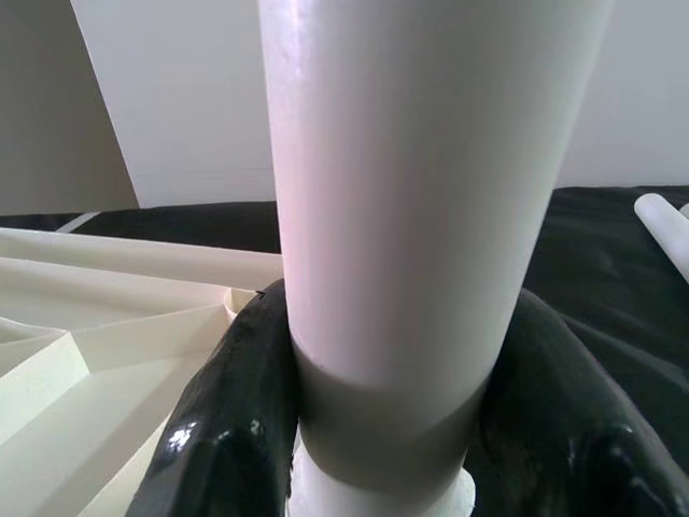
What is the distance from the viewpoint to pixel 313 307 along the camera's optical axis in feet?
0.199

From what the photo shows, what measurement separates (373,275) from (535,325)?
2.9 cm

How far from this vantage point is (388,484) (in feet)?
0.240

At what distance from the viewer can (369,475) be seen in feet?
0.238

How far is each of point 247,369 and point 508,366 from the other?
0.125ft

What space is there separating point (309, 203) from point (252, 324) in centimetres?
2.5

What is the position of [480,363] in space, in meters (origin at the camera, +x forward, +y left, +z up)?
(0.063, -0.020, -0.016)

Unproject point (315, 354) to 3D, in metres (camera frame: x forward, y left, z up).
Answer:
(0.064, 0.004, -0.015)

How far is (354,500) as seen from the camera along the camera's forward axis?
3.04 inches

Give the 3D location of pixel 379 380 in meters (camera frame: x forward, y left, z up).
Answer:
(0.060, -0.005, -0.018)

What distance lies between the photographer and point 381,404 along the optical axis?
6.3 cm

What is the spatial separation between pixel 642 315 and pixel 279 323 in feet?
0.964

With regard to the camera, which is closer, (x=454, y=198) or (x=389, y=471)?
(x=454, y=198)

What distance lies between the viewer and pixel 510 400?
0.206ft

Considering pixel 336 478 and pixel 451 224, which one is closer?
pixel 451 224

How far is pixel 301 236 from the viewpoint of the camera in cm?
5.8

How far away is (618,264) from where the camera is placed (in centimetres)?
34.0

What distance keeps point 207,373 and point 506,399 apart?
44mm

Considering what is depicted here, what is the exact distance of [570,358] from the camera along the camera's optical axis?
0.060 m
